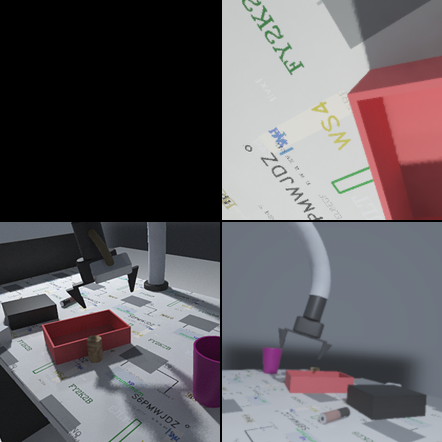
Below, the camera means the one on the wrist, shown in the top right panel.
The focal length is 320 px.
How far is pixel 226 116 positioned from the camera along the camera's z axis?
0.249 m

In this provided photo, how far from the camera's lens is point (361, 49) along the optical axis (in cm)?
19.3

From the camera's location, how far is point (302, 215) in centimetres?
26.3

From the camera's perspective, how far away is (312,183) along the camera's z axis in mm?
246
